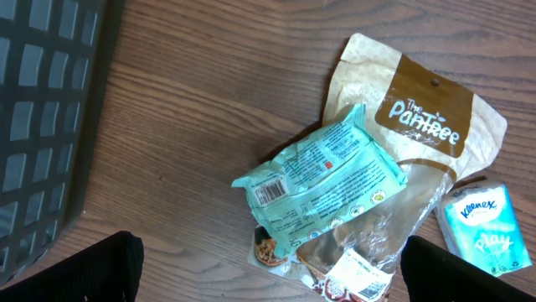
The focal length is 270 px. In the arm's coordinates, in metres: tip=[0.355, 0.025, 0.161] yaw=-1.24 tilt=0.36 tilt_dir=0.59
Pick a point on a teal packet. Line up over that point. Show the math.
Teal packet: at (333, 174)
Where the gripper would land: (282, 174)
Offset right in the picture ≈ 0.040 m
Offset up in the picture ≈ 0.003 m
Picture right, in the arm's axes = (cos(yaw), sin(yaw)) = (cos(-1.24), sin(-1.24)) = (0.325, -0.946)
Picture up, in the arm's axes = (-sin(yaw), cos(yaw)) = (0.946, 0.325)
Move = offset right × picture right + offset up × picture up = 0.040 × (0.325, -0.946) + 0.003 × (0.946, 0.325) = (0.016, -0.037) m
New position = tip + move = (0.355, 0.025) + (0.016, -0.037) = (0.371, -0.012) m
Length of the move = √(0.016² + (-0.037)²) = 0.040 m
Lined up to begin with (within 0.02 m)? 0.040 ≥ 0.02, so no
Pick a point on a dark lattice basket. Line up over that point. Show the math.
Dark lattice basket: at (59, 33)
Where the gripper would land: (282, 174)
Offset right in the picture ≈ -0.152 m
Offset up in the picture ≈ 0.103 m
Picture right, in the arm's axes = (cos(yaw), sin(yaw)) = (cos(-1.24), sin(-1.24)) = (0.325, -0.946)
Picture up, in the arm's axes = (-sin(yaw), cos(yaw)) = (0.946, 0.325)
Move = offset right × picture right + offset up × picture up = -0.152 × (0.325, -0.946) + 0.103 × (0.946, 0.325) = (0.048, 0.177) m
New position = tip + move = (0.355, 0.025) + (0.048, 0.177) = (0.403, 0.202) m
Length of the move = √(0.048² + 0.177²) = 0.183 m
Lined up to begin with (within 0.02 m)? 0.183 ≥ 0.02, so no
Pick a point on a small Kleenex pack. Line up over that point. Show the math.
Small Kleenex pack: at (477, 221)
Where the gripper would land: (282, 174)
Offset right in the picture ≈ 0.161 m
Offset up in the picture ≈ -0.035 m
Picture right, in the arm's axes = (cos(yaw), sin(yaw)) = (cos(-1.24), sin(-1.24)) = (0.325, -0.946)
Picture up, in the arm's axes = (-sin(yaw), cos(yaw)) = (0.946, 0.325)
Move = offset right × picture right + offset up × picture up = 0.161 × (0.325, -0.946) + (-0.035) × (0.946, 0.325) = (0.019, -0.164) m
New position = tip + move = (0.355, 0.025) + (0.019, -0.164) = (0.374, -0.139) m
Length of the move = √(0.019² + (-0.164)²) = 0.165 m
Lined up to begin with (within 0.02 m)? 0.165 ≥ 0.02, so no
